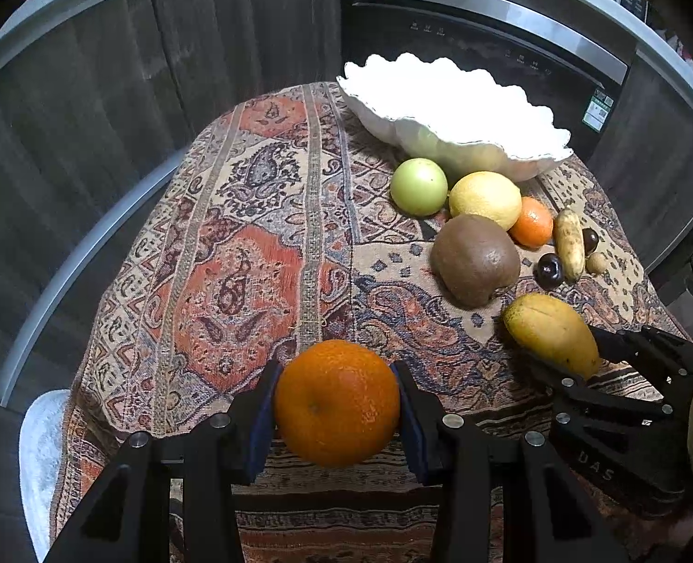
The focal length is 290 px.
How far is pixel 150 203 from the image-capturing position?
377 millimetres

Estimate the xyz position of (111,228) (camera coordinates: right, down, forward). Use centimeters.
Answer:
(-36.1, -8.8, 32.4)

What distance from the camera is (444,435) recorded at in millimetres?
69

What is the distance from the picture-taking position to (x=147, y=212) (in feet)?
1.239

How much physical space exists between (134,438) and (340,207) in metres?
0.212

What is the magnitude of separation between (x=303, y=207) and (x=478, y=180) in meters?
0.143

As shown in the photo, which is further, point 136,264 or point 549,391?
point 136,264

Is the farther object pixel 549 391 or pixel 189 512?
pixel 549 391

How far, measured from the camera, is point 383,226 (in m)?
0.225

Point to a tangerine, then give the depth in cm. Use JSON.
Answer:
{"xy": [531, 221], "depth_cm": 20.0}

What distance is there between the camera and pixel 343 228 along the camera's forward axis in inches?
8.64

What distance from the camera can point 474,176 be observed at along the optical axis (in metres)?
0.196

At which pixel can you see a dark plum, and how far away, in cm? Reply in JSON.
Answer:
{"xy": [551, 269], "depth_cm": 18.8}

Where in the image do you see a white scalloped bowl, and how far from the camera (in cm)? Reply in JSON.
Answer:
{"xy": [450, 114], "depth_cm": 33.1}

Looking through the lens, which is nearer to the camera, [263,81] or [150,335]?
[150,335]

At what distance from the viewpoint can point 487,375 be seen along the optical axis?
0.159 m

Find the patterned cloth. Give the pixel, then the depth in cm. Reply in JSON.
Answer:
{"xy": [246, 267], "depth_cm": 19.7}

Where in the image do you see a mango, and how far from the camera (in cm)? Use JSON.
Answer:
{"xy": [549, 331], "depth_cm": 13.5}

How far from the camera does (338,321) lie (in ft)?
0.582

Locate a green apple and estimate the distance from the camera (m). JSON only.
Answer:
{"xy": [419, 186], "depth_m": 0.207}

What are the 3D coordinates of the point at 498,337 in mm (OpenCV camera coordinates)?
(105, 37, 174)

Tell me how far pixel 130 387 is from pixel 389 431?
0.174 m

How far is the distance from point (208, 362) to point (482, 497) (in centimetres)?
16.3
